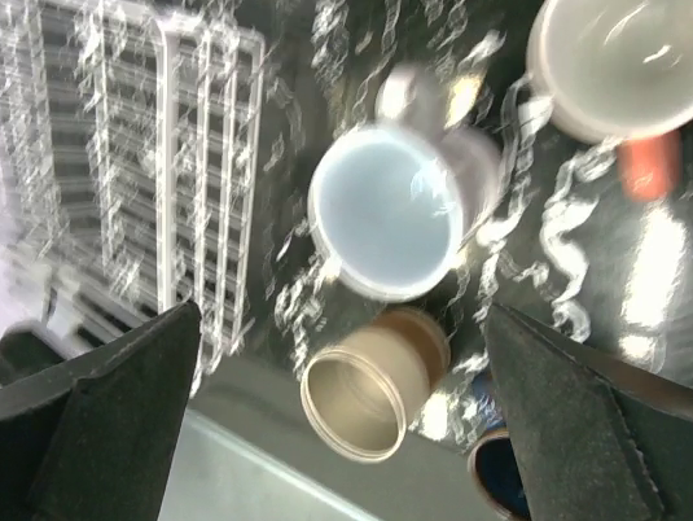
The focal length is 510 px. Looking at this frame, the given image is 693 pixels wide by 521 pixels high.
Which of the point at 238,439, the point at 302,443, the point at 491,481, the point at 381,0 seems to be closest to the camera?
the point at 491,481

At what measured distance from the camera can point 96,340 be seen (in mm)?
558

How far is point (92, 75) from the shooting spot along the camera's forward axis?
508mm

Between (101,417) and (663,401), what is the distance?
3.65 inches

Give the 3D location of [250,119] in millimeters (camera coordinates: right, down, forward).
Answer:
(-78, -114, 407)

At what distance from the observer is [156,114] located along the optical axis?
1.543ft

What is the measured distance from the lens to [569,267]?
0.993 feet

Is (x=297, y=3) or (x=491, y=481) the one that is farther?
(x=297, y=3)

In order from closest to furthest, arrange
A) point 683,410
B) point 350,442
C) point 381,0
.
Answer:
point 683,410, point 381,0, point 350,442

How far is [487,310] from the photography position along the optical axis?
0.343 meters

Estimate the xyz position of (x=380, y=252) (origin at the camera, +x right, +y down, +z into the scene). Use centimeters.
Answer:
(1.9, -0.5, 28.2)

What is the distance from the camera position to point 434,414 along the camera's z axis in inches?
15.64

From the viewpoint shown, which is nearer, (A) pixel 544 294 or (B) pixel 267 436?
(A) pixel 544 294

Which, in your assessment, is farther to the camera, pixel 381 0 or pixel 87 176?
pixel 87 176

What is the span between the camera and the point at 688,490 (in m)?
0.062

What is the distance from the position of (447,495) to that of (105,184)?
18.36 inches

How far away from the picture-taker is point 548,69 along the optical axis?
0.196 metres

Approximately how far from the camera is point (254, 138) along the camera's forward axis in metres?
0.412

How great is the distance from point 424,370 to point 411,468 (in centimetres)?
13.9

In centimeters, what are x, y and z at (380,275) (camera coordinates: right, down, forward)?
(1.8, 0.8, 27.1)

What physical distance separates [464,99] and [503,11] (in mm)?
52

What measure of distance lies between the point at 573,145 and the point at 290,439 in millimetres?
380

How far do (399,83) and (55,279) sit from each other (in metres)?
0.631
